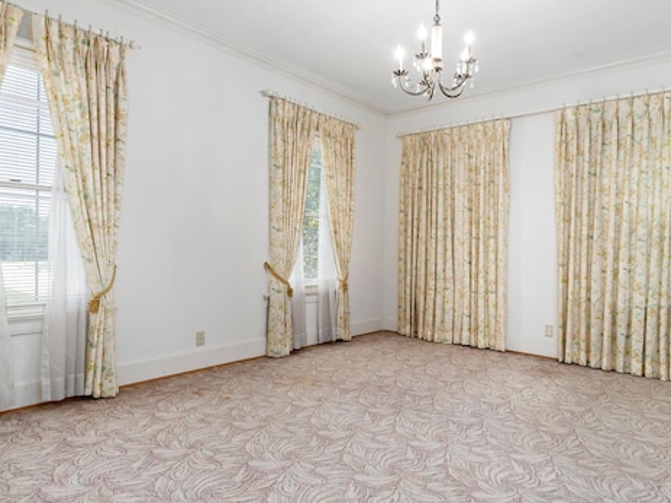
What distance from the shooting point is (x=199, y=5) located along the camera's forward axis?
3745mm

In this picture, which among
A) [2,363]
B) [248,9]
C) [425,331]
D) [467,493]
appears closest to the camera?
[467,493]

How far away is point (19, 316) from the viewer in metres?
3.17

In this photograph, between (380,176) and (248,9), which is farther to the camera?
(380,176)

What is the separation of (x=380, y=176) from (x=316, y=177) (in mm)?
1176

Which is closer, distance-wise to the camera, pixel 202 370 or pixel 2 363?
pixel 2 363

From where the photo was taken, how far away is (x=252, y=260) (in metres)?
4.61

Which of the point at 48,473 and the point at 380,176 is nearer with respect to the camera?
the point at 48,473

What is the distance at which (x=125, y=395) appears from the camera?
350cm

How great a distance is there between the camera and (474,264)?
17.3 feet

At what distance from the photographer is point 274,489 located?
214cm

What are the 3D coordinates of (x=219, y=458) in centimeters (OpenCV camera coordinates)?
(-62, 112, 247)

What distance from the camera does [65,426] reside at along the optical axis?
9.49 feet

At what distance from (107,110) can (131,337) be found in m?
1.74

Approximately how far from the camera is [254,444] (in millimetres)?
2651

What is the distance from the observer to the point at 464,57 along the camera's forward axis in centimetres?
266

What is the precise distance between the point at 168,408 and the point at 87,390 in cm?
63

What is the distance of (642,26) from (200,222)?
4142 millimetres

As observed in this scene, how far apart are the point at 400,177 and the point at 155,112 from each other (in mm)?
3182

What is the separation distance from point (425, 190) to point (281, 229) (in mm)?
2023

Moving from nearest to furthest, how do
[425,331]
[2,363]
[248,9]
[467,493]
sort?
[467,493]
[2,363]
[248,9]
[425,331]

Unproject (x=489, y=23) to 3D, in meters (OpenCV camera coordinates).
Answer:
(1.29, -1.90, 3.77)

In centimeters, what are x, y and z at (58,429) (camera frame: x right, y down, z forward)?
(-167, 108, 285)
